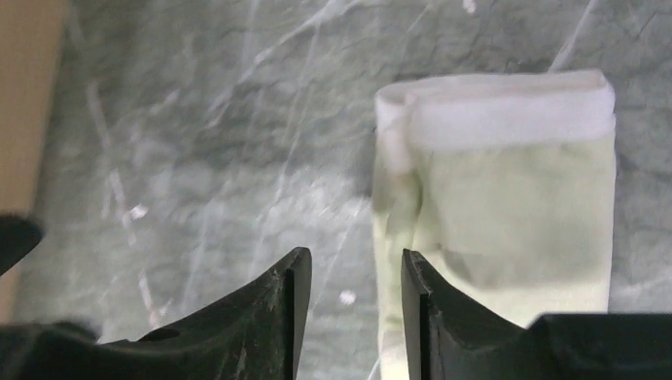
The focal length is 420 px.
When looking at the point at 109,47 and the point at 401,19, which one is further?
the point at 109,47

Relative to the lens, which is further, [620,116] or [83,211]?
[83,211]

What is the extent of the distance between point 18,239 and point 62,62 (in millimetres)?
84

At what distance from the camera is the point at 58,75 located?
0.659ft

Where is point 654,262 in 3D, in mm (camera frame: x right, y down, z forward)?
(117, 27, 144)

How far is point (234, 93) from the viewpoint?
0.175 metres

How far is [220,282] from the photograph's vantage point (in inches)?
8.60

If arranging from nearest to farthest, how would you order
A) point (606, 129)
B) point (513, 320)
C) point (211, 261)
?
1. point (606, 129)
2. point (513, 320)
3. point (211, 261)

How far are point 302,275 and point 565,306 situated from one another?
0.318 feet

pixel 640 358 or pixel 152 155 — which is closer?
pixel 640 358

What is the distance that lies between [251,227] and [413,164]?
88 mm

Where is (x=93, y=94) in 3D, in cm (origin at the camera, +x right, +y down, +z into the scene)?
(-10.7, -4.2, 19.8)

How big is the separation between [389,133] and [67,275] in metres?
0.217

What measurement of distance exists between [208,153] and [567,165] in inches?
5.64

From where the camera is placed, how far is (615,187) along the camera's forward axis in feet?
0.457

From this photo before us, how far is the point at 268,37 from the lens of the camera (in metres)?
0.161

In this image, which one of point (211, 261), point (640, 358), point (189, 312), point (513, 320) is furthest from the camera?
point (189, 312)

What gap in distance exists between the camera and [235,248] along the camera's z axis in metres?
0.206

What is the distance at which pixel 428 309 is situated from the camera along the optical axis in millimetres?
88

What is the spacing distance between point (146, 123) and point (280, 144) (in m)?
0.065

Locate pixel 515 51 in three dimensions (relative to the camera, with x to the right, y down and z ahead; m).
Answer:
(0.059, -0.045, 0.135)

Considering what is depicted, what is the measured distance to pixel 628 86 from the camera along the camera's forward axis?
5.01 inches

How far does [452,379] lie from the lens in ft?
0.193
